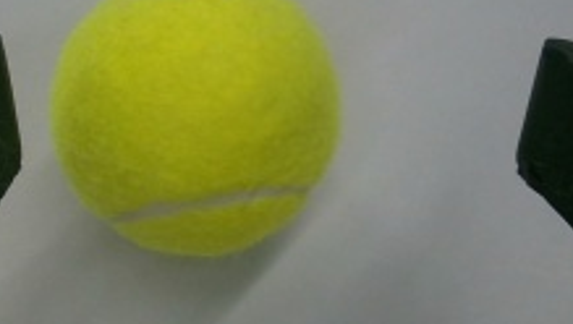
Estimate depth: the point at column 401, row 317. 16.6 cm
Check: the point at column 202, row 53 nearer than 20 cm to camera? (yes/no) yes
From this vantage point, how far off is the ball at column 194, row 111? 10.2 cm
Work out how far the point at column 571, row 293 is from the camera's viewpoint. 17.9 cm
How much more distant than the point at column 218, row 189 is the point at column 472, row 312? 6.4 cm
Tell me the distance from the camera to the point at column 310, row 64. 11.6 cm
